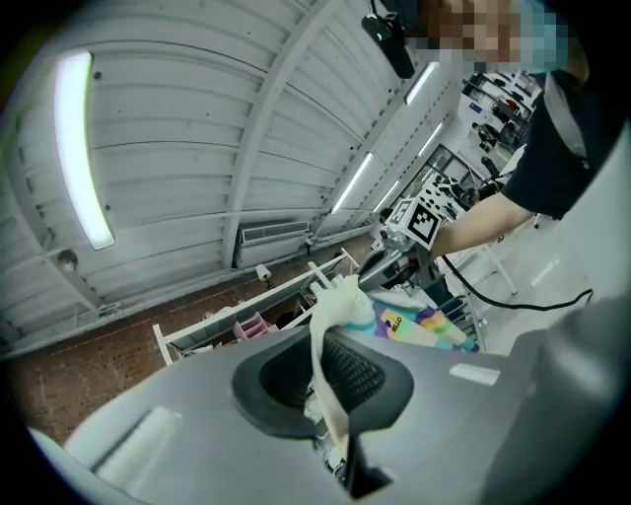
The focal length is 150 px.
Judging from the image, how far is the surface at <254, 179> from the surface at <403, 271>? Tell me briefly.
About 5.8 feet apart.
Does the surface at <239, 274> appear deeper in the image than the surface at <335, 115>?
Yes
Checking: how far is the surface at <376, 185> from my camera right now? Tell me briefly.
It's about 12.9 feet away.
